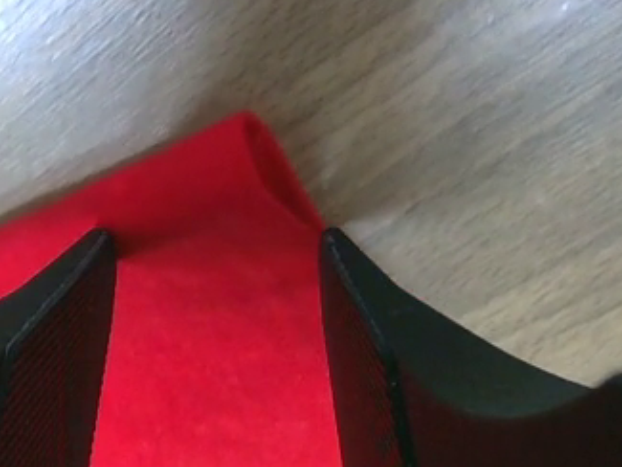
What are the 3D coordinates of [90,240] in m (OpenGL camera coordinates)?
(-0.042, -0.001, -0.140)

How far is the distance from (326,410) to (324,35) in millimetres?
92

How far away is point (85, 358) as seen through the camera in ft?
0.40

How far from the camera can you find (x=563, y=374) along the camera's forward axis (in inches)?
7.04

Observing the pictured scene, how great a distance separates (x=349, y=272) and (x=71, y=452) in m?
0.05

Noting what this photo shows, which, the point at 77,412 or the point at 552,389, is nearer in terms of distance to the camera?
the point at 552,389

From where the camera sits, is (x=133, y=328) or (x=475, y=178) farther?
(x=133, y=328)

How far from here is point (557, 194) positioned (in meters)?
0.15

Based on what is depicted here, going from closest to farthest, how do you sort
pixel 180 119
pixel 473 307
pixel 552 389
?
pixel 552 389 < pixel 180 119 < pixel 473 307

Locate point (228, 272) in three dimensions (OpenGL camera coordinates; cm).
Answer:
(-1.8, -0.8, -16.3)

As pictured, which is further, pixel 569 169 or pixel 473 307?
pixel 473 307

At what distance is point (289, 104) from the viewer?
0.469ft

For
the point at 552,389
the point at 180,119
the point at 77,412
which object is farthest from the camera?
the point at 180,119

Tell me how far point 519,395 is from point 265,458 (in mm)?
131

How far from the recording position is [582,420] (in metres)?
0.04

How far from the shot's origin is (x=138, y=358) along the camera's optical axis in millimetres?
178

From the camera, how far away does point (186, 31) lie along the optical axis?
0.14m

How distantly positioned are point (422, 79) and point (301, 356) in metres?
0.07

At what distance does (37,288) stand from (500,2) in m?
0.09

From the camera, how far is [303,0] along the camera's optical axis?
131mm

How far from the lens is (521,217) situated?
15.6 cm

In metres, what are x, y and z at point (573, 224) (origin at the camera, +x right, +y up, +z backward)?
(0.052, 0.002, -0.156)

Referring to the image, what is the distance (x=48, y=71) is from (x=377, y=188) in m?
0.07
